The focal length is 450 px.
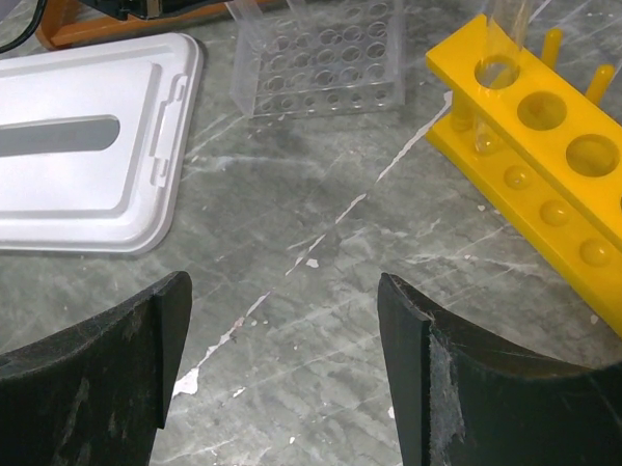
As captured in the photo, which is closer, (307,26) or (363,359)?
(363,359)

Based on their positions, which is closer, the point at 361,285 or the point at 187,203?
the point at 361,285

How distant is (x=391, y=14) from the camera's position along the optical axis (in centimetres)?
37.0

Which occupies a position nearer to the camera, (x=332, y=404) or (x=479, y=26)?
(x=479, y=26)

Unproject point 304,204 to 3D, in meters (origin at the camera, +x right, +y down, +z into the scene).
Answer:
(-0.005, -0.021, 0.343)

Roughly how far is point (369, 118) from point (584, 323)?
201 millimetres

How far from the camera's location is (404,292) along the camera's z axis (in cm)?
12.1

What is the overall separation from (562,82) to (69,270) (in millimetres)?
387

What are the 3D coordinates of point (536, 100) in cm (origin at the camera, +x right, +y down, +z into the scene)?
(11.3, -6.7, 22.7)

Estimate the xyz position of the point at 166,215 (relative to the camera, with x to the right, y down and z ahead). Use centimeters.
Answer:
(-11.8, -1.4, 36.5)

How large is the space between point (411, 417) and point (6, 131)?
49.6 cm

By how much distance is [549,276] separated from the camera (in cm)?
28.1

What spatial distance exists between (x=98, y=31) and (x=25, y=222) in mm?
201

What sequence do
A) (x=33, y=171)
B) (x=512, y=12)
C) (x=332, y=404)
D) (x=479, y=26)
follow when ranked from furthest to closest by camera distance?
(x=33, y=171) → (x=332, y=404) → (x=479, y=26) → (x=512, y=12)

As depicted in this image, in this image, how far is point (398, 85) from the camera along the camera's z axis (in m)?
0.32

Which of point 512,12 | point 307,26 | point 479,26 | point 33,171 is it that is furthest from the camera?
point 33,171

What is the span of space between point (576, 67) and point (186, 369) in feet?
1.16

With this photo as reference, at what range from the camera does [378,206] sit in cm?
32.6

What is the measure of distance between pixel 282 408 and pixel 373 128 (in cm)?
21.3

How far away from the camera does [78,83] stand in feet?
1.43

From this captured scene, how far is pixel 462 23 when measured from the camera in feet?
1.16

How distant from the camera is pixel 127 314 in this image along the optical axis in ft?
0.33

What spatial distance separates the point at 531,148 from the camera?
217 mm
